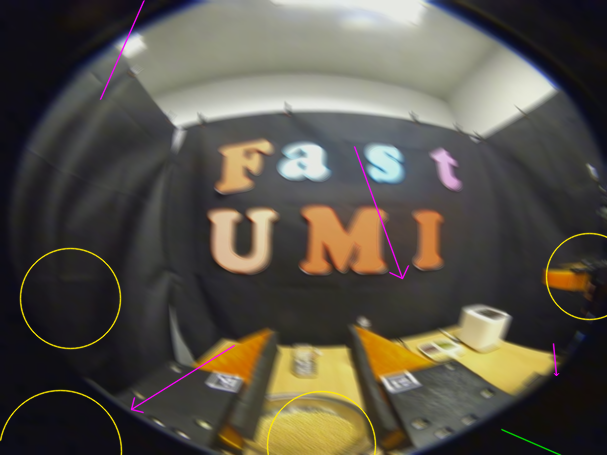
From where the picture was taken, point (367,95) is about 89.4 centimetres away.
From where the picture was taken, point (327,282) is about 74.3 centimetres away.
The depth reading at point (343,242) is 74.9 centimetres.
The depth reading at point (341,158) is 78.7 centimetres.
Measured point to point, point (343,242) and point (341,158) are 39.3 centimetres apart.
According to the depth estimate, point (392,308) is 72.1 centimetres from the camera.
